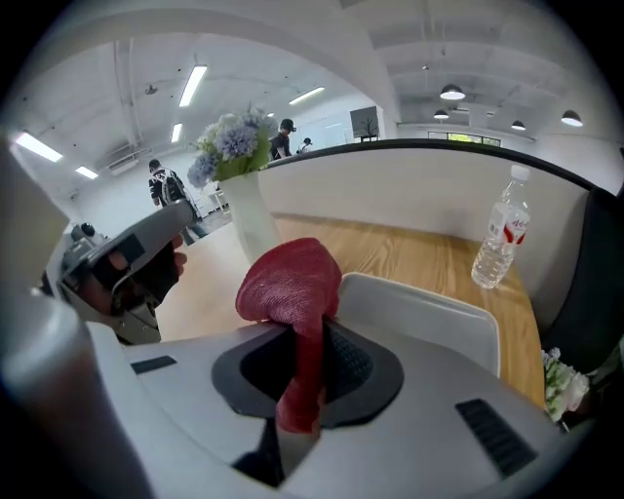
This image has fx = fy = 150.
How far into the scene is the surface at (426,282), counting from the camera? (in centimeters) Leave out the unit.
24.7
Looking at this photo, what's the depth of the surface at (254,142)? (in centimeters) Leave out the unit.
17.6
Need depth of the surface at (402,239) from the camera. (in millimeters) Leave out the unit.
376
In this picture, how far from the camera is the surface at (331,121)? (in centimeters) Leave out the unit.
368.7
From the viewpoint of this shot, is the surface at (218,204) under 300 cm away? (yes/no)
no
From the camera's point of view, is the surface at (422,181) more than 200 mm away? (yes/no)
yes
